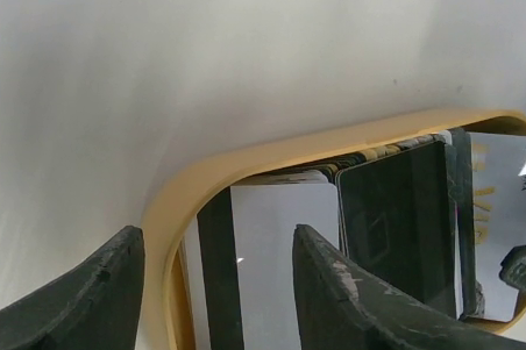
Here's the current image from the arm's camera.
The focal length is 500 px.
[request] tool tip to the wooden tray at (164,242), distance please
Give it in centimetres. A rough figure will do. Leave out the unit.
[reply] 2
